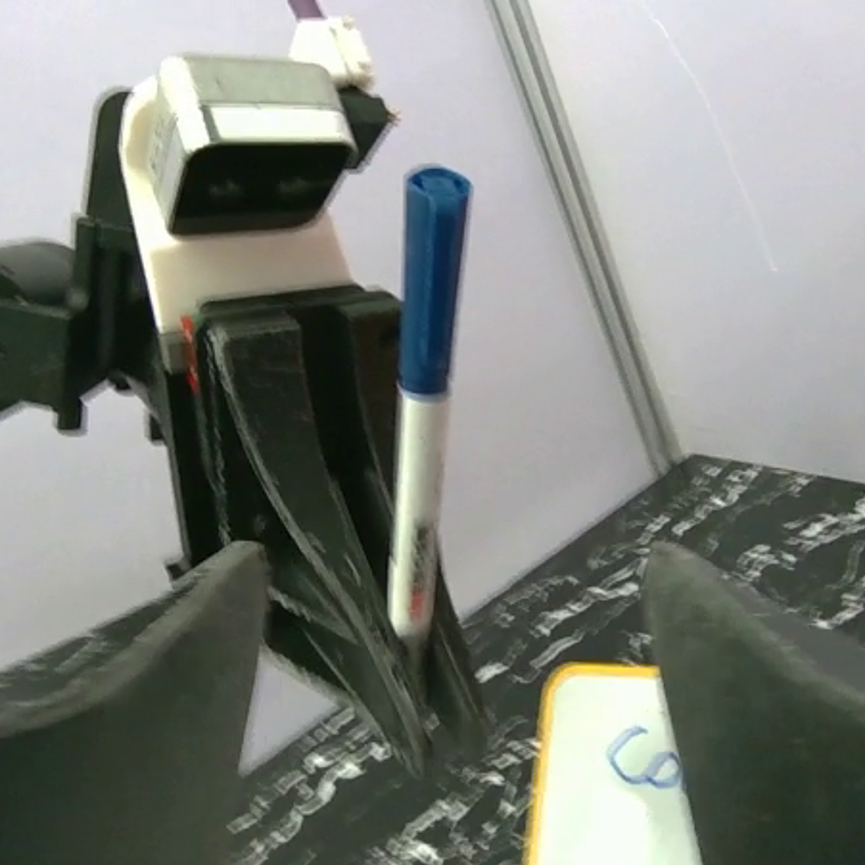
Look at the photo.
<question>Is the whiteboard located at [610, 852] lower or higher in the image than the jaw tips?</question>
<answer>lower</answer>
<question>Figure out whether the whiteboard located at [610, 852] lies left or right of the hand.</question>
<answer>right</answer>
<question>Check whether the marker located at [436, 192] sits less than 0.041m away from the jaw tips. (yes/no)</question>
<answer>no</answer>
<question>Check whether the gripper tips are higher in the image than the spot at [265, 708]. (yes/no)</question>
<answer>yes</answer>
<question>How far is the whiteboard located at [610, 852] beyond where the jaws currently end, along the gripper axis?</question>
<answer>0.018m</answer>
